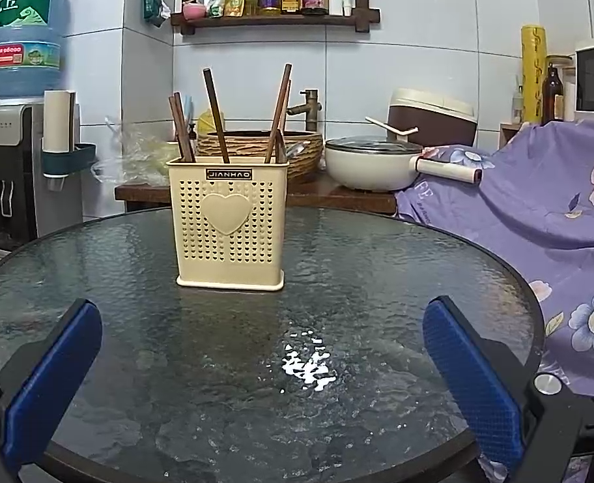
The white pot at 369,160 lies at roughly 40 inches from the camera.
Of the pair pixel 497,55 and the table at 131,382, the one farther out is pixel 497,55.
Looking through the camera, pixel 182,382 is about 12 inches away.
Of pixel 367,380 and pixel 584,81, the camera is farther from pixel 584,81.
In the depth comparison of pixel 480,18 and pixel 106,83, the closer one is pixel 106,83.
Seen from the camera, pixel 236,36 lies at a depth of 53 inches.
